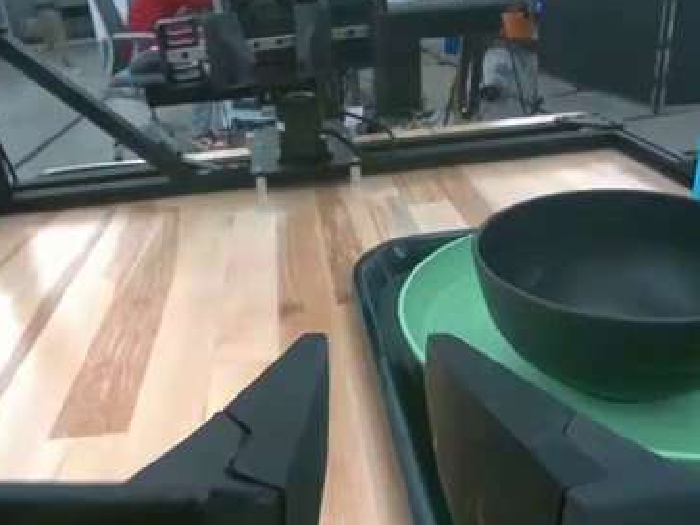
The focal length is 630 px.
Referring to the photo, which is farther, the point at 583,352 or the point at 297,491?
the point at 583,352

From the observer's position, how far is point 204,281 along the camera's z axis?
51.4 cm

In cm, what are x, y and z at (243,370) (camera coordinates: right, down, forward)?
(-6.8, 6.9, 39.7)

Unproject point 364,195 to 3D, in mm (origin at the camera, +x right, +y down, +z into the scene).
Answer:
(15, -72, 671)

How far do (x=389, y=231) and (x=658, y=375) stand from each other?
32.3 centimetres

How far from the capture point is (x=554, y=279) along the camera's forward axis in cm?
37.6

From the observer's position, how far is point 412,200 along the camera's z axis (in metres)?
0.643

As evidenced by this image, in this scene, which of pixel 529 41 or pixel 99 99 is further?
pixel 529 41

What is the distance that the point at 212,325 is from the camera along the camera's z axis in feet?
1.473

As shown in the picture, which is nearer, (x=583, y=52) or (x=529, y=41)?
(x=583, y=52)

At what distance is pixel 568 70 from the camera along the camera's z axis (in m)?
4.704

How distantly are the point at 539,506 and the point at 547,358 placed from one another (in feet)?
0.833

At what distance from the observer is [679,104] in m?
3.958

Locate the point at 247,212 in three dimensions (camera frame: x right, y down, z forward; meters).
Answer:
(-0.108, -0.052, 0.648)

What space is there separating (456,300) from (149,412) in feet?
0.676

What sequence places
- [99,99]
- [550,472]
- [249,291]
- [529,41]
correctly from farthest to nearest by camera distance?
[529,41], [99,99], [249,291], [550,472]

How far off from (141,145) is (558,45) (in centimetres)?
467.4

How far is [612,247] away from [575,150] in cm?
40.8

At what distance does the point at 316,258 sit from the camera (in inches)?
21.13

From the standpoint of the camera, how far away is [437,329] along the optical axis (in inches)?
15.29

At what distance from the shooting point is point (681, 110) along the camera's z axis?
3887 mm

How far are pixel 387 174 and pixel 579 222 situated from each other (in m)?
0.362

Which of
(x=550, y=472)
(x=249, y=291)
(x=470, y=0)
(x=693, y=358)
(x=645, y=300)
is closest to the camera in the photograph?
(x=550, y=472)
